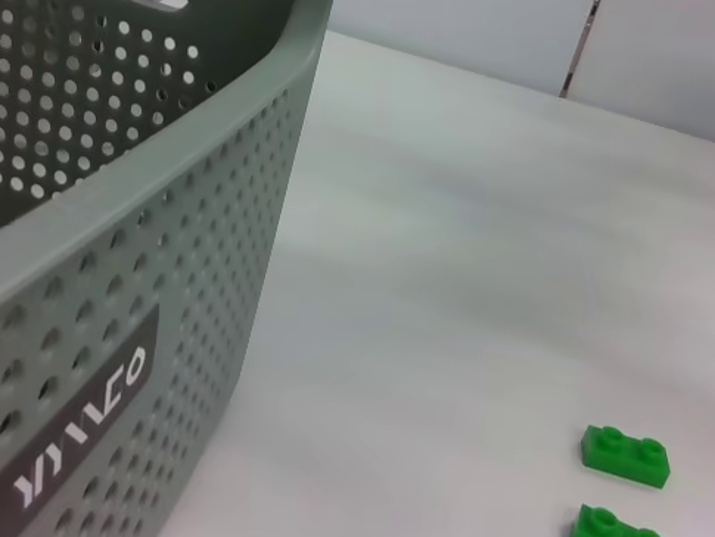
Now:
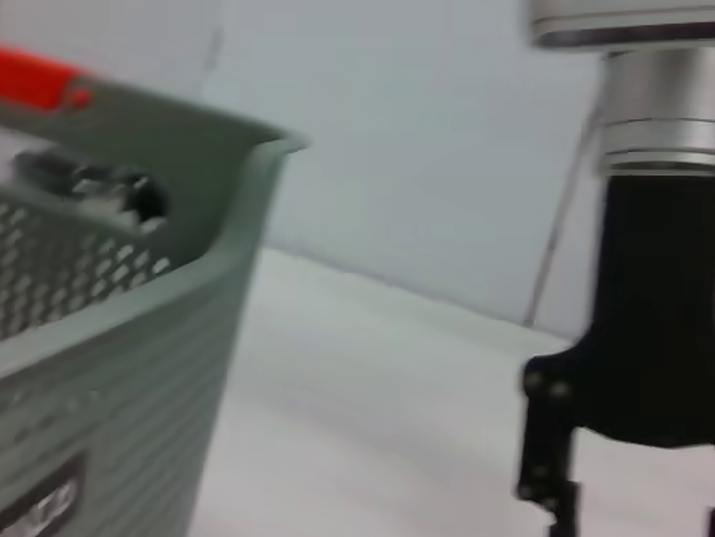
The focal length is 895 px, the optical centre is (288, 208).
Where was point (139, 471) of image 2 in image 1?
[205, 310]
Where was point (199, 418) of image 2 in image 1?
[259, 236]
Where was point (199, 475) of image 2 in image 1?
[255, 293]
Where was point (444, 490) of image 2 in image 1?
[493, 280]
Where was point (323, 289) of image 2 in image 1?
[338, 61]
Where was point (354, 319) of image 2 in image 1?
[375, 94]
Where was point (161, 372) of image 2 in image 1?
[228, 197]
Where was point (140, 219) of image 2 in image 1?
out of view
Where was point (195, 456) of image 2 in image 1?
[252, 276]
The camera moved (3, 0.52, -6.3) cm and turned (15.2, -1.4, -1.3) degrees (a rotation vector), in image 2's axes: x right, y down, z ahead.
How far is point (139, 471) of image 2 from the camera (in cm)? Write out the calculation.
Match in image 1: (205, 310)
Lens distortion: small
Without the rotation = (205, 310) rotated by (-15.2, 1.4, 1.3) degrees = (217, 562)
Disparity in y = 562 − 471 = 91 px
Pixels from centre = 562 − 208 = 354 px
Depth = (focal length × move down − pixels from centre × move ahead) / disparity = (895 × 0.52 − 354 × (-6.3)) / 91 = (465.4 − (-2230.2)) / 91 = 2695.6 / 91 = 29.6 cm
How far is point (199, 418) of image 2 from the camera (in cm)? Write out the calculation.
Match in image 1: (259, 236)
Lens distortion: small
Without the rotation = (259, 236) rotated by (-15.2, 1.4, 1.3) degrees = (277, 481)
Disparity in x = 277 − 199 = 78 px
Pixels from centre = 277 − 288 = -11 px
Depth = (focal length × move right − pixels from centre × move ahead) / disparity = (895 × 3 − (-11) × (-6.3)) / 78 = (2685 − 69.3) / 78 = 2615.7 / 78 = 33.5 cm
